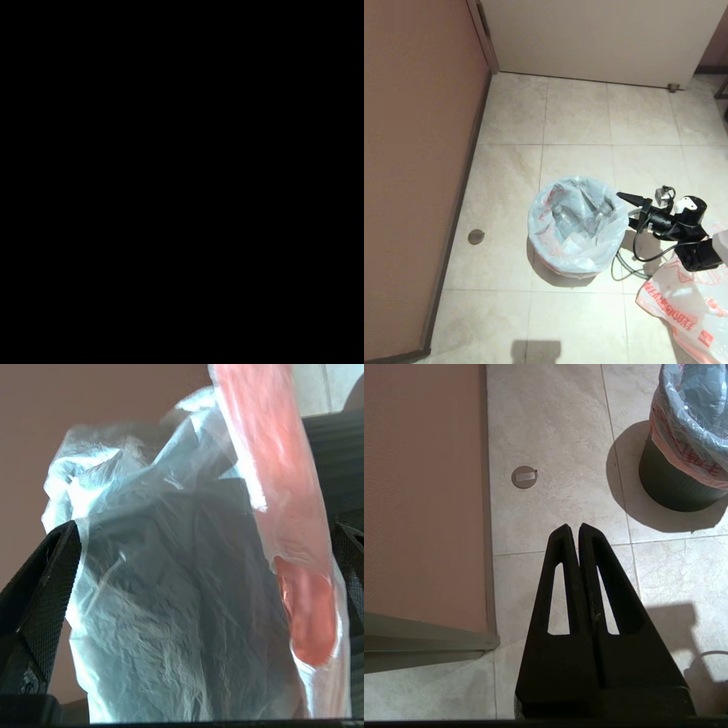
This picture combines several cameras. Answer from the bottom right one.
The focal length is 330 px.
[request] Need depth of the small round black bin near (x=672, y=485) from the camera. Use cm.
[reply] That's 67.3 cm.
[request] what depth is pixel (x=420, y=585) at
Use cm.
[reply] Roughly 31.6 cm.
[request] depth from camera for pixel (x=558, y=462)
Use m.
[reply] It's about 0.797 m away.
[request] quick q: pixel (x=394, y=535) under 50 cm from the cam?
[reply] yes
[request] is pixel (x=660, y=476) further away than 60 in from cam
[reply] no
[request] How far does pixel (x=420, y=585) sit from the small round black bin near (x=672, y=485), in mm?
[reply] Roughly 545 mm.
